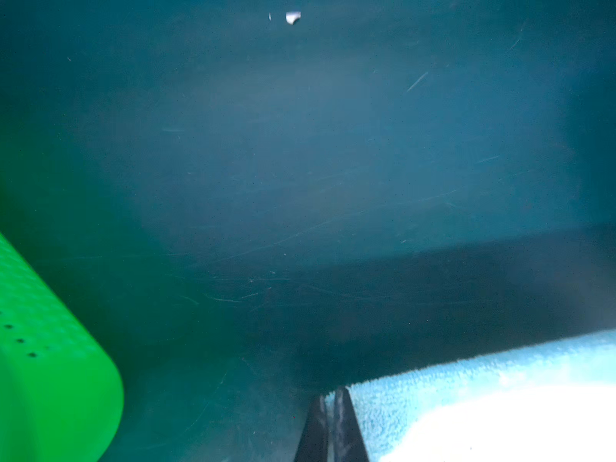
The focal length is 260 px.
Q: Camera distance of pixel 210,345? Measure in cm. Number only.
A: 16.0
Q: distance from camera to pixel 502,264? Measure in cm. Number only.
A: 16.0
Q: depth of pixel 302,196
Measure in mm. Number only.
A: 177
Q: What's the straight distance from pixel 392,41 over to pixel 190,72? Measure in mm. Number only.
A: 151
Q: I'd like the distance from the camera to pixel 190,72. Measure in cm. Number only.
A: 20.1
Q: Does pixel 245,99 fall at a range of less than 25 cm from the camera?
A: Yes.
